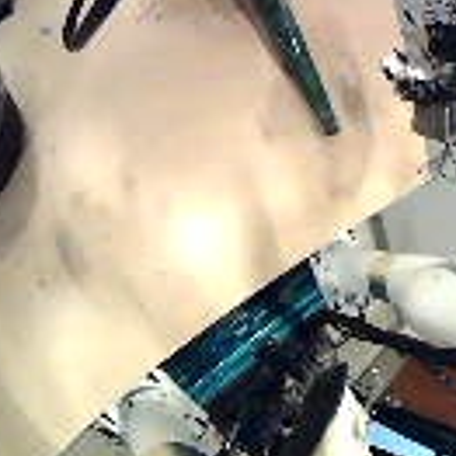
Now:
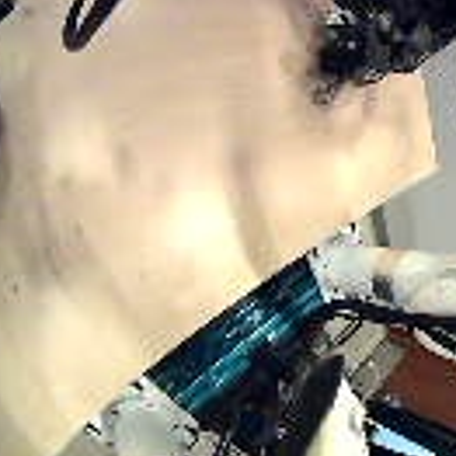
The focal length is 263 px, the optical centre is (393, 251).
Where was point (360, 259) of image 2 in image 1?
[358, 262]
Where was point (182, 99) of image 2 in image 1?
[194, 123]
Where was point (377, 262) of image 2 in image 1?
[375, 264]
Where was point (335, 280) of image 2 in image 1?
[335, 281]
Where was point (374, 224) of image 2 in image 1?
[372, 226]
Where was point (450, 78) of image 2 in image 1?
hidden
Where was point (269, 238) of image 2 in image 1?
[273, 245]
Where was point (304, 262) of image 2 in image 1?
[306, 266]
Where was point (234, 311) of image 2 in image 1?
[241, 311]
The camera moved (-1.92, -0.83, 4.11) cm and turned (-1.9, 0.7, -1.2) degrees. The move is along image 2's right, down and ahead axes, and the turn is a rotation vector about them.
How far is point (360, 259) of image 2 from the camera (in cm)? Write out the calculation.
Match in image 1: (358, 262)
Lens distortion: small
With the camera's turn undone = (358, 262) rotated by (1.9, -0.7, 1.2) degrees = (355, 253)
Shift in y = 253 - 259 = -6 px, too small to triangulate
Estimated depth ~ 45.2 cm
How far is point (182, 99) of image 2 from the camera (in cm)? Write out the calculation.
Match in image 1: (194, 123)
Lens distortion: too large to triangulate
Estimated depth ~ 21.7 cm
